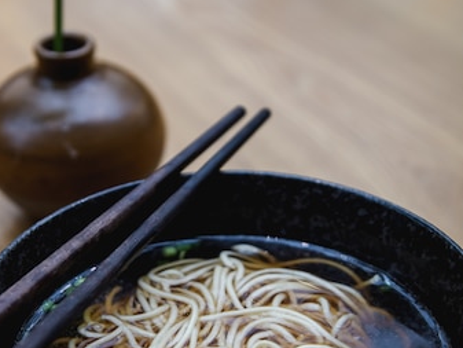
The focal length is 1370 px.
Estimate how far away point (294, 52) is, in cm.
77.5
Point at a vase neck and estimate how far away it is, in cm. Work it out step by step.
Location: (65, 58)
Edges: (37, 61), (94, 52)
Span in pixels = √((94 − 37)² + (61 − 52)²) = 58 px
True span ≈ 2.5 cm
Depth = focal length × true span / span in pixels = 1370 × 2.5 / 58 = 59.1 cm
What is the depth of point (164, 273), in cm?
54.8
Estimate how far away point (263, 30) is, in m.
0.80
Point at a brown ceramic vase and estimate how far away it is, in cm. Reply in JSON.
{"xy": [69, 128], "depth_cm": 60.5}
